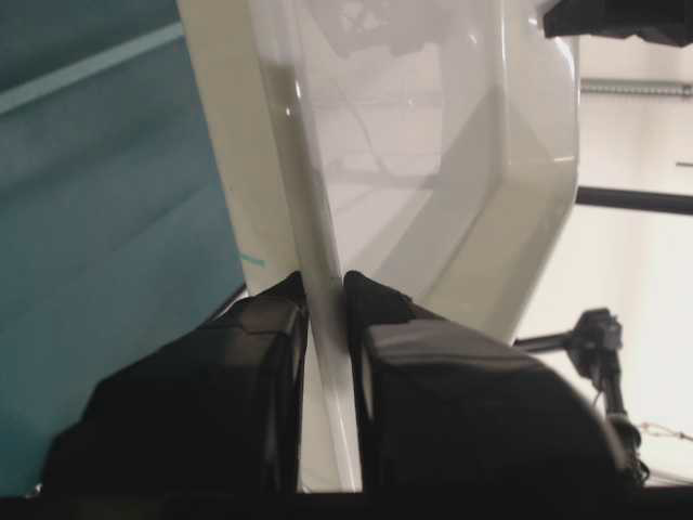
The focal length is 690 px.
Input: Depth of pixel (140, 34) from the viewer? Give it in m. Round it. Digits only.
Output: 0.57
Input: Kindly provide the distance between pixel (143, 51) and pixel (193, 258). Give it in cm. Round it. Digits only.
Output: 20
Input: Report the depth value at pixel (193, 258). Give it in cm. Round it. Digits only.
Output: 68
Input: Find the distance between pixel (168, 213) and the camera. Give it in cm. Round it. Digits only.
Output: 63
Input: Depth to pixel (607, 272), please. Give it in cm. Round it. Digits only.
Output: 164
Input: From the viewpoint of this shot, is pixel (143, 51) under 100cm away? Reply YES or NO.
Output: YES.
